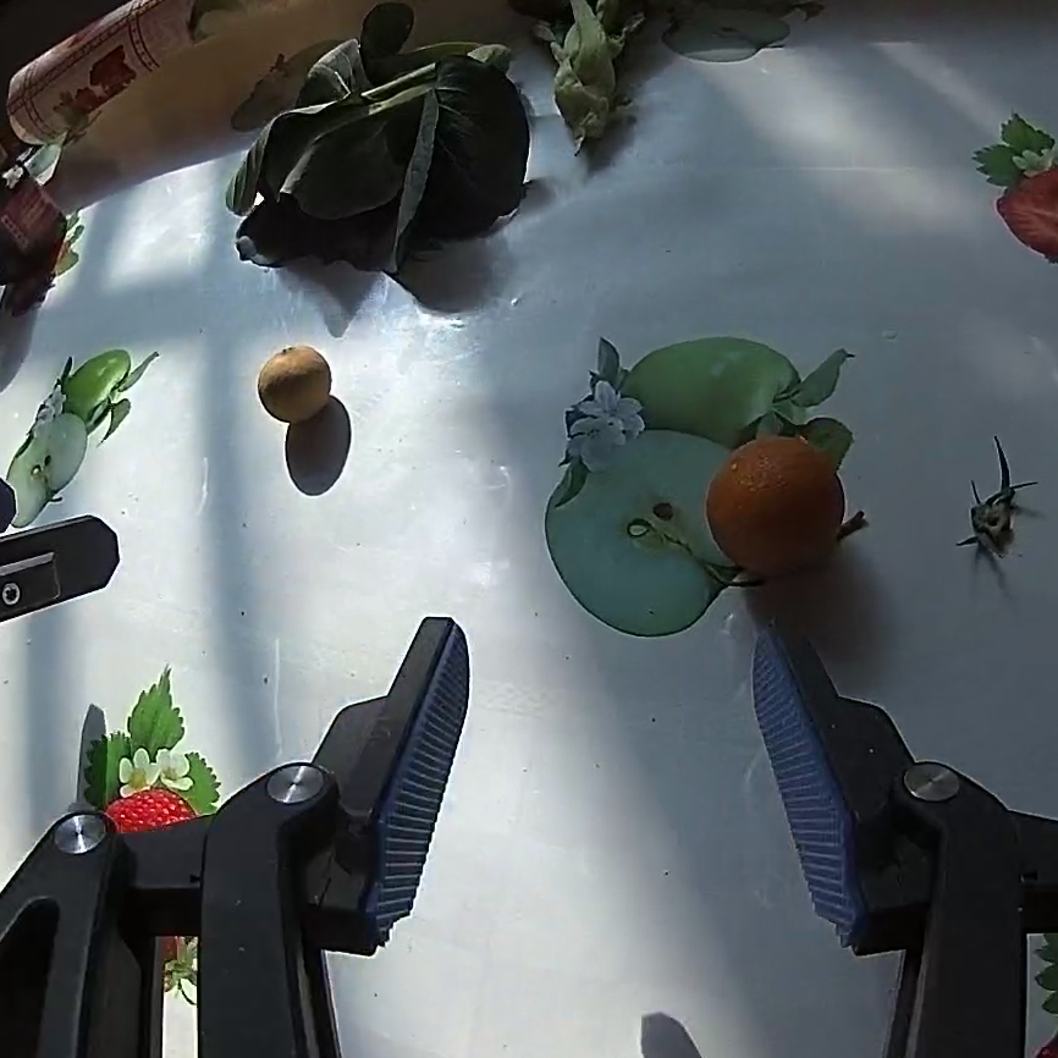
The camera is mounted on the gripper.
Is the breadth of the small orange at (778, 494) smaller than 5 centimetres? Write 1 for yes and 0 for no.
1
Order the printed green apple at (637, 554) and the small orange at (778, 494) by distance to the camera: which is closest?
The small orange
